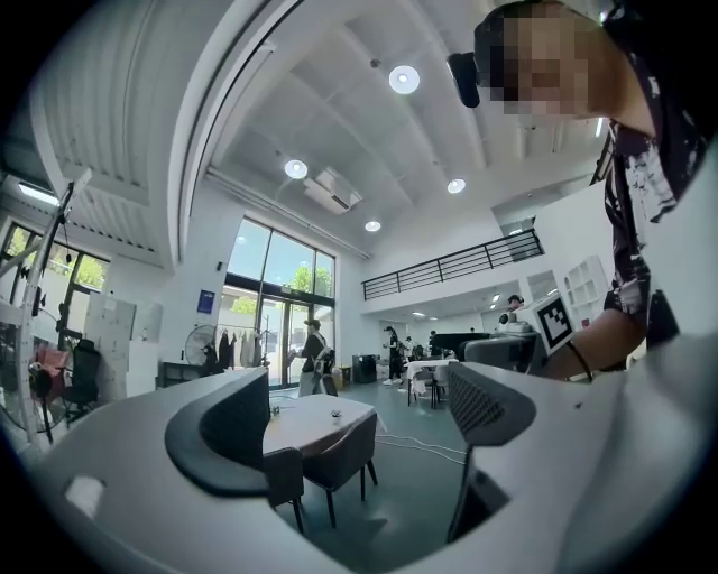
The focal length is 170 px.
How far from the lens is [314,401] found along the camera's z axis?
50.87 inches

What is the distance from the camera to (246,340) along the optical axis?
318.0 centimetres

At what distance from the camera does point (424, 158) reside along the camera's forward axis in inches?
158.57

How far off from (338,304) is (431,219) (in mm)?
4401

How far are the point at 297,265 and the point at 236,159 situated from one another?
3615 millimetres

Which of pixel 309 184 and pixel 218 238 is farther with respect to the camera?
pixel 309 184

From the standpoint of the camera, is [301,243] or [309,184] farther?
[301,243]

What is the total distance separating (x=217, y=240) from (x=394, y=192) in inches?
207.17

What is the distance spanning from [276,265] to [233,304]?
167.4 cm

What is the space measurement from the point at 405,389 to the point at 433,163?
6.295 metres

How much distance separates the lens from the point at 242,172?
3.590 meters

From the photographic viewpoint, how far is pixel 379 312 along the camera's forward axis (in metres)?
6.290

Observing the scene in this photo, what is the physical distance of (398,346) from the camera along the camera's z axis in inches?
218.03

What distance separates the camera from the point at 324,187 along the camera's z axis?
14.385ft

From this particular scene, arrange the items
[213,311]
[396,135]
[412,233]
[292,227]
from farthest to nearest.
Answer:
[412,233] > [292,227] > [396,135] > [213,311]

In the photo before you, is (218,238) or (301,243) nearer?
(218,238)

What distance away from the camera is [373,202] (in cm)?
541.0

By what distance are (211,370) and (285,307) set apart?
2514 mm

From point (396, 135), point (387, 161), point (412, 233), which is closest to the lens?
point (396, 135)

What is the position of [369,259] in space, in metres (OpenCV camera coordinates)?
(0.374, -1.106, 6.936)

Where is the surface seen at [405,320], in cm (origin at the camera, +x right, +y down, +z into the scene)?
(188.1, 142.5, 688.8)

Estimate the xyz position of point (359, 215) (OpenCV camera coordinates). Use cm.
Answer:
(-3.8, -257.4, 590.9)

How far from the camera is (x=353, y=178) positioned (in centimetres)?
458.6
